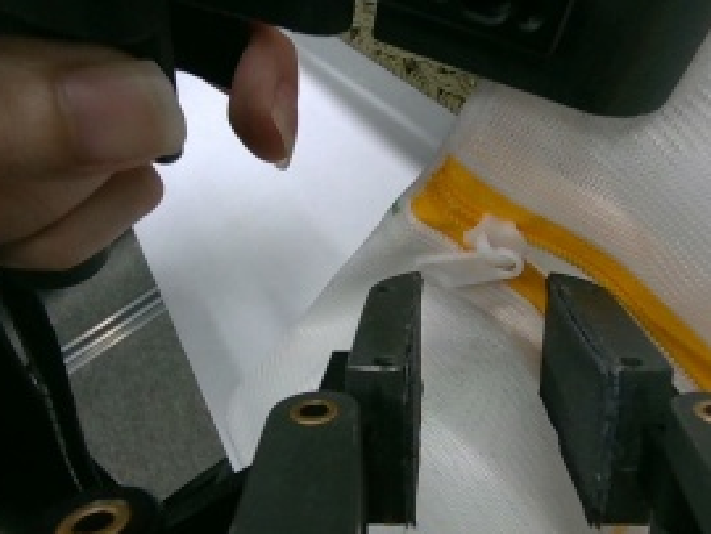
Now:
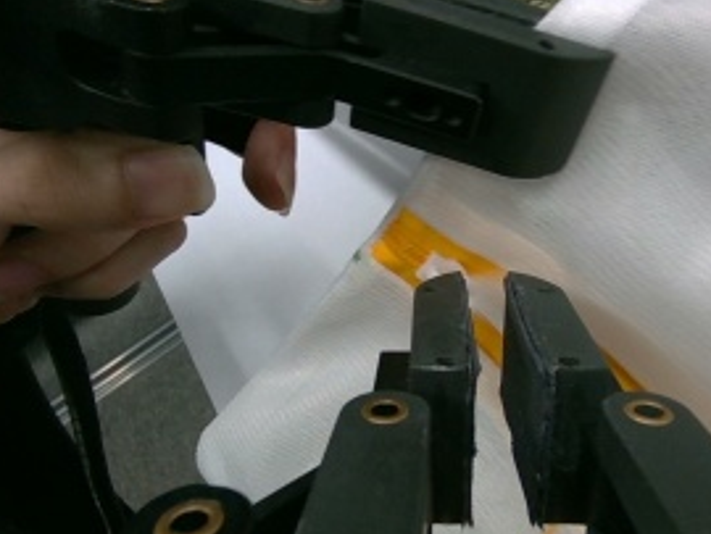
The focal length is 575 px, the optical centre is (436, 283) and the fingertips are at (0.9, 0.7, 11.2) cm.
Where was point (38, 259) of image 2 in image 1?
out of view
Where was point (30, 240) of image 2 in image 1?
out of view
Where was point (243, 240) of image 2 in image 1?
[234, 201]
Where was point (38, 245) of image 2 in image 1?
out of view
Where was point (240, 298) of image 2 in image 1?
[232, 273]
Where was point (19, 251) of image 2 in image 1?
out of view
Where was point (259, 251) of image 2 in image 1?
[254, 215]
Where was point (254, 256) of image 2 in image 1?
[248, 222]
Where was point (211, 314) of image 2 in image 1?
[198, 289]
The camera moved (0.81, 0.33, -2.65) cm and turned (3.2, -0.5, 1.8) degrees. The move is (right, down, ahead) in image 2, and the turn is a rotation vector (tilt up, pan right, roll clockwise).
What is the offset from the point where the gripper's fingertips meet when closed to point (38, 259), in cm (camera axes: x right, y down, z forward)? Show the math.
Same point in image 1: out of view, so can't triangulate
Estimated depth: about 12.6 cm
Right of the camera = (x - centre x) * depth / focal length = (38 - 436) * 12.6 / 575 = -8.7 cm
Down from the camera = (y - centre y) * depth / focal length = (259 - 283) * 12.6 / 575 = -0.5 cm
From the fingertips = (right, down, depth) - fingertips = (-8.7, -0.5, 12.6) - (0.9, 0.7, 11.2) = (-9.6, -1.2, 1.4) cm
Would the fingertips close on that exact spot? no
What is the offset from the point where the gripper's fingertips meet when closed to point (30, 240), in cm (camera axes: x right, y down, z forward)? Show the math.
Same point in image 1: out of view, so can't triangulate
Estimated depth: about 12.5 cm
Right of the camera = (x - centre x) * depth / focal length = (30 - 436) * 12.5 / 575 = -8.8 cm
Down from the camera = (y - centre y) * depth / focal length = (240 - 283) * 12.5 / 575 = -0.9 cm
From the fingertips = (right, down, depth) - fingertips = (-8.8, -0.9, 12.5) - (0.9, 0.7, 11.2) = (-9.7, -1.6, 1.3) cm
Would the fingertips close on that exact spot? no
